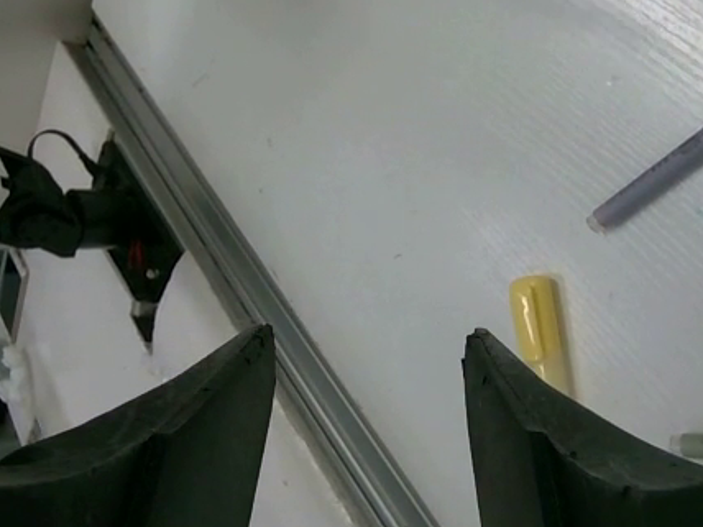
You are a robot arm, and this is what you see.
lens-to-point at [255, 143] distance	54.2 centimetres
the point at [312, 207] distance to camera	49.0 centimetres
sensor-to-point at [521, 104] distance	35.1 centimetres
camera proximity the point at [158, 156] vs the point at [547, 10]	the point at [547, 10]
the point at [112, 199] z-depth	67.1 centimetres
